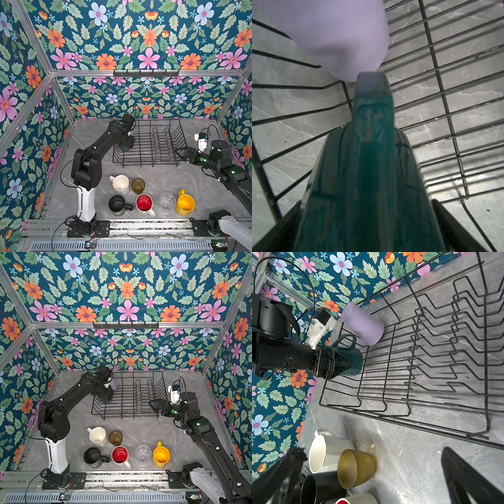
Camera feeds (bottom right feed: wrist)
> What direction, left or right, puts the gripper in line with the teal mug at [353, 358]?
Left.
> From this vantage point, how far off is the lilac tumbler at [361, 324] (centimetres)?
Around 43.0 cm.
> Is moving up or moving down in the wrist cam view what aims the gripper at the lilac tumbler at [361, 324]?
Up.
